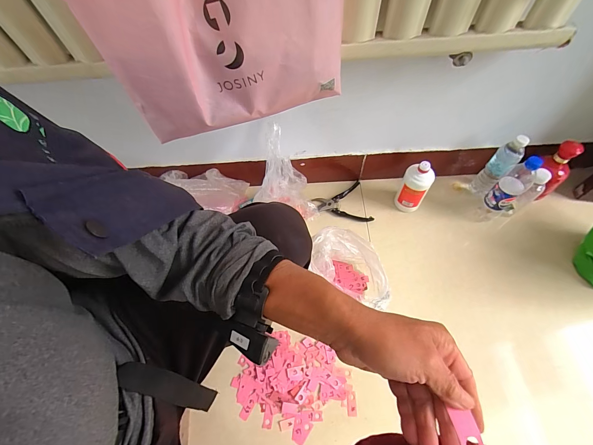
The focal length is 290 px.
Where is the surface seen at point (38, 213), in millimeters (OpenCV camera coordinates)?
(-151, -5, 167)

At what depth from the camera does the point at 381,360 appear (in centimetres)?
23.9

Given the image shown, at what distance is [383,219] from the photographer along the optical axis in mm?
901

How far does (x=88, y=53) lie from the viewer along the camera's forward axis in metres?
0.520

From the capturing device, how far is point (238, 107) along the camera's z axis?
1.408 feet

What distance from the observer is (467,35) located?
0.522 meters

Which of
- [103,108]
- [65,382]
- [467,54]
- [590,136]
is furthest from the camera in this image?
[590,136]

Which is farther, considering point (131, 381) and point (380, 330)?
point (131, 381)

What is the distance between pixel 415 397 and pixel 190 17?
1.577 feet

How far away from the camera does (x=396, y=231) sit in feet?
2.866

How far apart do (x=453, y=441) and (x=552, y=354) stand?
67.6 centimetres

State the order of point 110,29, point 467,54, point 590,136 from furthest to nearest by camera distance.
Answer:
1. point 590,136
2. point 467,54
3. point 110,29

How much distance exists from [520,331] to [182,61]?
0.939 metres

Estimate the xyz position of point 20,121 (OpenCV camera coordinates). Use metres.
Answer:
(-0.199, -0.073, 0.206)

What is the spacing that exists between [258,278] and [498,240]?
33.45 inches

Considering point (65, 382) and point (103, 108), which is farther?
point (103, 108)

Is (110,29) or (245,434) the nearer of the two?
(110,29)

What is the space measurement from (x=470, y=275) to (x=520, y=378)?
0.261m

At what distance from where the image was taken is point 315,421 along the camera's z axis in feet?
2.129

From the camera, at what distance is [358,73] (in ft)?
2.066

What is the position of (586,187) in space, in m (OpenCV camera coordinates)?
(0.885, -0.106, 0.869)

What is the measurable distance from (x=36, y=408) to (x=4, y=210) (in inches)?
6.18

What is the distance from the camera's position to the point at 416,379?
237 millimetres
